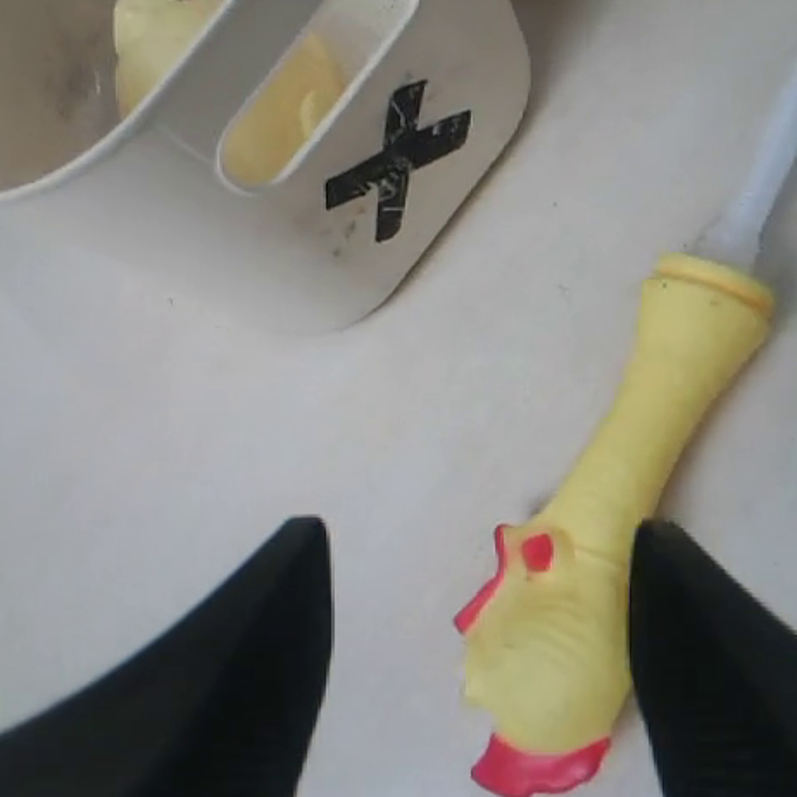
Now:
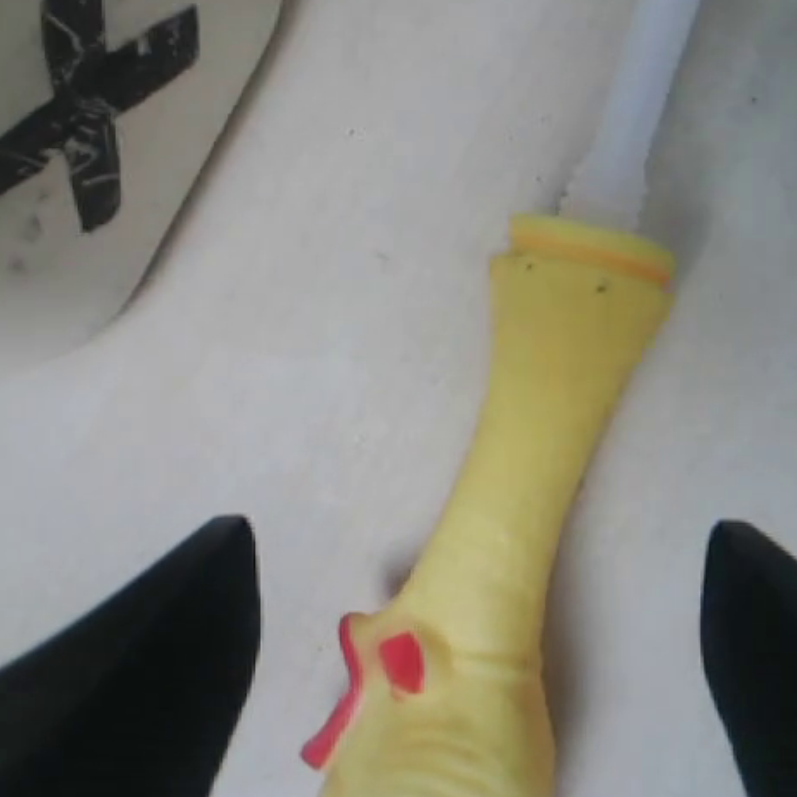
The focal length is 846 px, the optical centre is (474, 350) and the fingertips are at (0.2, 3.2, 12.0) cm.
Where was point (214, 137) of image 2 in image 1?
[463, 198]
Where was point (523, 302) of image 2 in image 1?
[657, 310]
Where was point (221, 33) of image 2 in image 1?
[481, 130]
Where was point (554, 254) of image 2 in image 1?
[684, 278]
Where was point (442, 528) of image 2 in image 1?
[579, 464]
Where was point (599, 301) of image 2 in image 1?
[711, 312]
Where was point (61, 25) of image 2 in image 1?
[397, 108]
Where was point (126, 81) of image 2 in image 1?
[422, 150]
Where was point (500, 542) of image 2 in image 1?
[619, 471]
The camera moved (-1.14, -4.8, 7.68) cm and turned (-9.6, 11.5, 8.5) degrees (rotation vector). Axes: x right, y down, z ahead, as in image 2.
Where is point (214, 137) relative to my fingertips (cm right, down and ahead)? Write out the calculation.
Same point in image 1: (463, 198)
Lens distortion: small
Corrected for the turn = (463, 198) rotated by (9.6, -11.5, -8.5) degrees = (251, 56)
Shift in y = 56 - 137 = -81 px
Pixels from centre = 56 - 350 = -294 px
Depth = (focal length · move down - pixels from centre · move ahead) / shift = (846 · (-4.8) - (-294) · 7.68) / (-81) = (-4060.8 - (-2257.92)) / (-81) = -1802.88 / (-81) = 22.3 cm
Right of the camera = (x - centre x) · depth / focal length = (214 - 474) · 22.3 / 846 = -6.9 cm
Down from the camera = (y - centre y) · depth / focal length = (137 - 350) · 22.3 / 846 = -5.6 cm
Offset = (right, down, depth) - fingertips = (-6.9, -5.6, 22.3) - (0.2, 3.2, 12.0) = (-7.1, -8.8, 10.3) cm
Between the fingers? no
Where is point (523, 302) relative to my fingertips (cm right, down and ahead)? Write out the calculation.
Same point in image 1: (657, 310)
Lens distortion: small
Corrected for the turn = (657, 310) rotated by (9.6, -11.5, -8.5) degrees = (468, 154)
Shift in y = 154 - 302 = -148 px
Pixels from centre = 154 - 350 = -196 px
Depth = (focal length · move down - pixels from centre · move ahead) / shift = (846 · (-4.8) - (-196) · 7.68) / (-148) = (-4060.8 - (-1505.28)) / (-148) = -2555.52 / (-148) = 17.3 cm
Right of the camera = (x - centre x) · depth / focal length = (523 - 474) · 17.3 / 846 = 1.0 cm
Down from the camera = (y - centre y) · depth / focal length = (302 - 350) · 17.3 / 846 = -1.0 cm
Offset = (right, down, depth) - fingertips = (1.0, -1.0, 17.3) - (0.2, 3.2, 12.0) = (0.8, -4.2, 5.3) cm
Between the fingers? no
